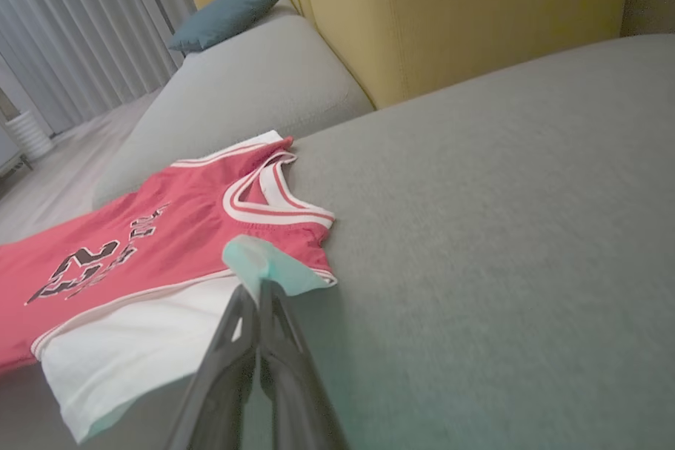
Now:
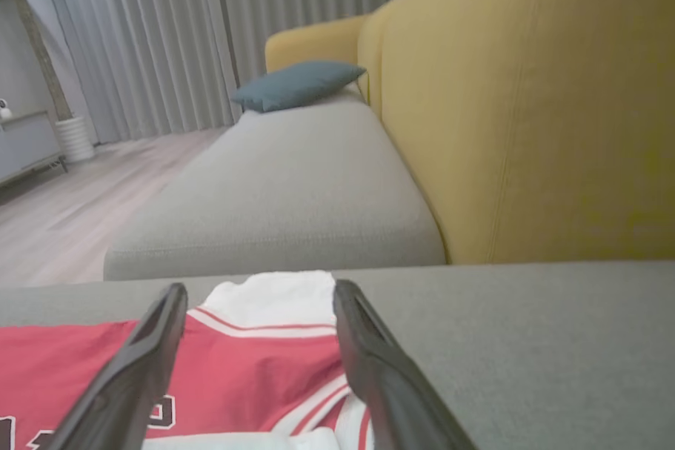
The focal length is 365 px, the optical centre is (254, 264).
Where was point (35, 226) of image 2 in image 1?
[20, 225]
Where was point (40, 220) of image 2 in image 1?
[23, 218]
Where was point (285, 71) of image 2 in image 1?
[214, 3]
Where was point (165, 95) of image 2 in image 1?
[104, 65]
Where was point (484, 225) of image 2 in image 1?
[396, 78]
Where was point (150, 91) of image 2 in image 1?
[88, 66]
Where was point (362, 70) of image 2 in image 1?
out of view
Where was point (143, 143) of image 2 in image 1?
[97, 121]
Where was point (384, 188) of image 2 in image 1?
[315, 78]
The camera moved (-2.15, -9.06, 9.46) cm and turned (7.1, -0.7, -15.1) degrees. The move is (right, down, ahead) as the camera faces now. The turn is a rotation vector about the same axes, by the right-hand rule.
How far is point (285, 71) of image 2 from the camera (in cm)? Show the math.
Match in image 1: (214, 3)
Lens distortion: small
Corrected for the turn = (214, 3) rotated by (-7.1, 0.7, 15.1) degrees = (280, 65)
Disparity in y = 65 - 71 = -6 px, too small to triangulate
Depth by eye ≈ 169.2 cm
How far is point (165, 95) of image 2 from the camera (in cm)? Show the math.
Match in image 1: (104, 65)
Lens distortion: small
Corrected for the turn = (104, 65) rotated by (-7.1, 0.7, 15.1) degrees = (166, 92)
Disparity in y = 92 - 95 = -3 px, too small to triangulate
Depth by eye ≈ 366.3 cm
